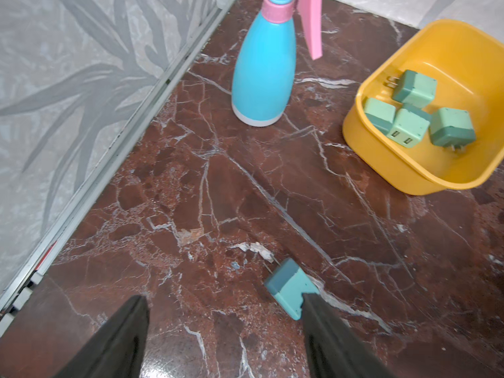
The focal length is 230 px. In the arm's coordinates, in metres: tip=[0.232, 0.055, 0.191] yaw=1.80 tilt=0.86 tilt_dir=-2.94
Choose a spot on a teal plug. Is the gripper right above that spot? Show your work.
Teal plug: pixel (450, 129)
Spot straight below the gripper: (219, 287)
Offset right in the picture ≈ 0.315 m
Offset up in the picture ≈ 0.182 m
Picture right, in the arm's axes = (cos(yaw), sin(yaw)) = (cos(1.80), sin(1.80)) = (-0.227, 0.974)
Picture up, in the arm's axes = (-sin(yaw), cos(yaw)) = (-0.974, -0.227)
Move = offset right × picture right + offset up × picture up = 0.315 × (-0.227, 0.974) + 0.182 × (-0.974, -0.227) = (-0.249, 0.265) m
New position = tip + move = (0.232, 0.055) + (-0.249, 0.265) = (-0.017, 0.320) m
Length of the move = √((-0.249)² + 0.265²) = 0.364 m
Lined up (within 0.02 m)? 0.364 ≥ 0.02, so no
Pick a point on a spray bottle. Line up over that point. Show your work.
Spray bottle: pixel (264, 70)
Spot straight below the gripper: (219, 287)
Offset right in the picture ≈ 0.050 m
Offset up in the picture ≈ 0.214 m
Picture right, in the arm's axes = (cos(yaw), sin(yaw)) = (cos(1.80), sin(1.80)) = (-0.227, 0.974)
Picture up, in the arm's axes = (-sin(yaw), cos(yaw)) = (-0.974, -0.227)
Move = offset right × picture right + offset up × picture up = 0.050 × (-0.227, 0.974) + 0.214 × (-0.974, -0.227) = (-0.220, 0.000) m
New position = tip + move = (0.232, 0.055) + (-0.220, 0.000) = (0.012, 0.055) m
Length of the move = √((-0.220)² + 0.000²) = 0.220 m
Lined up before the move (within 0.02 m)? 0.220 ≥ 0.02, so no
